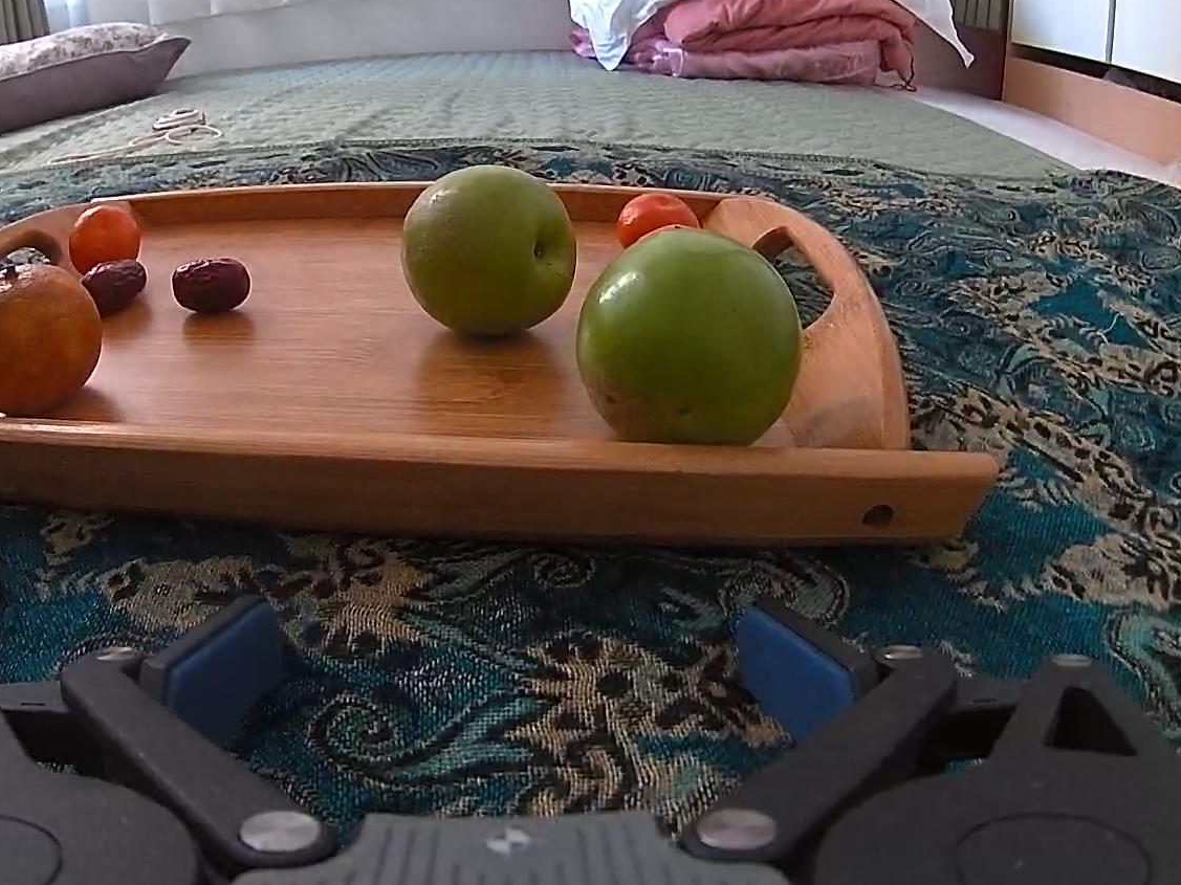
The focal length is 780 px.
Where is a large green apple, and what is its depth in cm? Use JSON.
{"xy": [692, 334], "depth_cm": 17.5}
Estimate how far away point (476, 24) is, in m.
1.526
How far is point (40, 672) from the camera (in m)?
0.141
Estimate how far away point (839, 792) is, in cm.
6.1
